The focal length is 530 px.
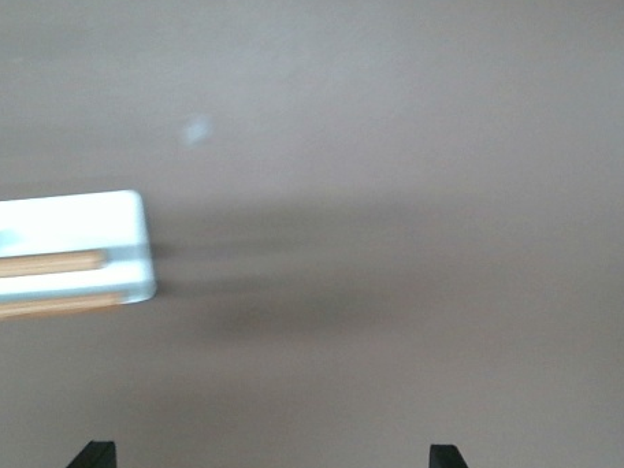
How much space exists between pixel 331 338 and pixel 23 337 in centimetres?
29.9

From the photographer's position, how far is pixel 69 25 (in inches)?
18.08

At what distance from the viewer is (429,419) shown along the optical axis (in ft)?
1.83

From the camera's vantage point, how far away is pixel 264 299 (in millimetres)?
519

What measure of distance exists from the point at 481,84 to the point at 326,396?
1.123 feet

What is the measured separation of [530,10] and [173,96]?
1.104 ft

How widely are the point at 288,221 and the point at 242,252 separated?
0.05 m

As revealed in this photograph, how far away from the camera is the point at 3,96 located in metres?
0.46

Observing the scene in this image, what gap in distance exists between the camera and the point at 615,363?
1.865ft

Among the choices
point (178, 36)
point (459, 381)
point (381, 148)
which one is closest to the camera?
point (178, 36)

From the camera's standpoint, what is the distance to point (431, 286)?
0.53m

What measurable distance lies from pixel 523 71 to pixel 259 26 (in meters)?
0.25

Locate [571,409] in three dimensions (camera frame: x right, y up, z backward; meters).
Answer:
(0.284, -0.193, -0.573)

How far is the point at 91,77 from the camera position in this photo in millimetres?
468

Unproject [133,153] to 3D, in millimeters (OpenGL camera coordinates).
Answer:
(-163, 73, -483)

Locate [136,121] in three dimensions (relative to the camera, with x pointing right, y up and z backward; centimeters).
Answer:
(-15.8, 10.1, -47.8)

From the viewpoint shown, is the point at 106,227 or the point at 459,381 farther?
the point at 459,381

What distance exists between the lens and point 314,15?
478mm

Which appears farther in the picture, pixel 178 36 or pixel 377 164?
pixel 377 164

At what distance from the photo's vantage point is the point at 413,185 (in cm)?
51.3

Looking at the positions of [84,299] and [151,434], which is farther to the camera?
[151,434]

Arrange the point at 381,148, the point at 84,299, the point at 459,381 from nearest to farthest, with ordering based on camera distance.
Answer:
the point at 84,299 → the point at 381,148 → the point at 459,381

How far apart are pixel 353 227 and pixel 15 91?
1.072 feet
